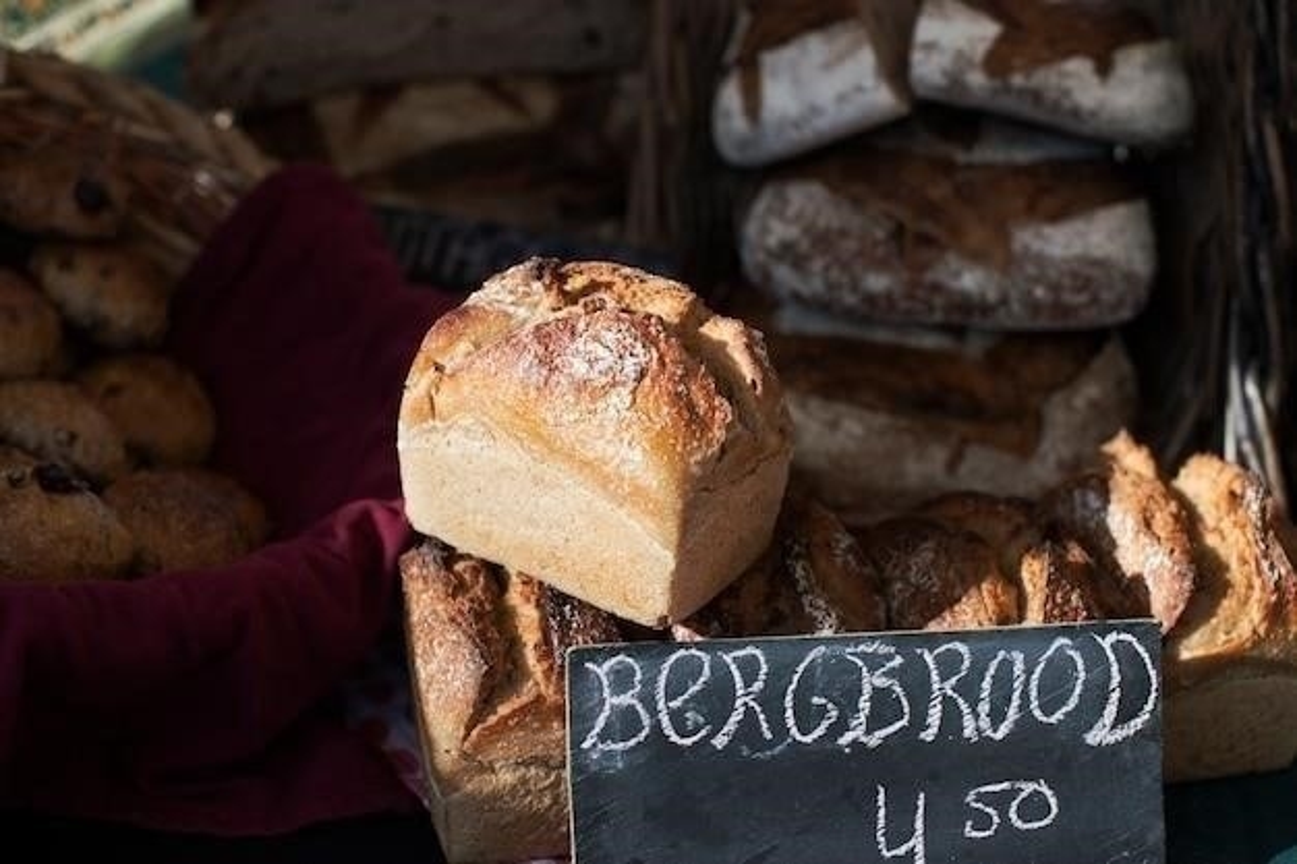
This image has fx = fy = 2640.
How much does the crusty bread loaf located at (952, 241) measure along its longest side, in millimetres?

About 240 mm, I think.

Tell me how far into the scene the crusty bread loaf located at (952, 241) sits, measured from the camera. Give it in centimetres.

151.2 cm, roughly.

